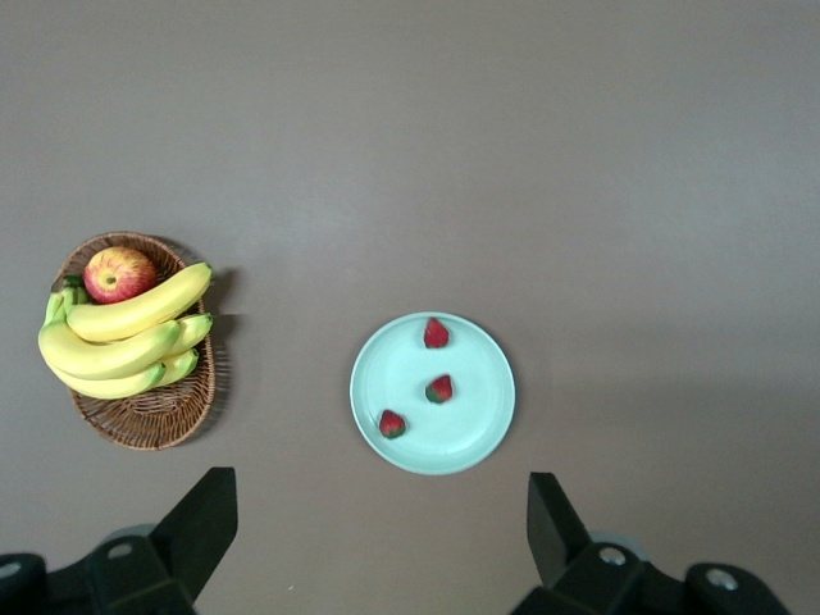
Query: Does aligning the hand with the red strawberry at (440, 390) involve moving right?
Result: yes
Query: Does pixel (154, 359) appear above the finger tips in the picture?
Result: yes
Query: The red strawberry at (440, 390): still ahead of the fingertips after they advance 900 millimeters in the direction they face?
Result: no
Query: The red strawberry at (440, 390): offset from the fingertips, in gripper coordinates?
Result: right: 41 millimeters, down: 69 millimeters and forward: 434 millimeters
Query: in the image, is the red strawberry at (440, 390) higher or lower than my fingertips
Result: higher
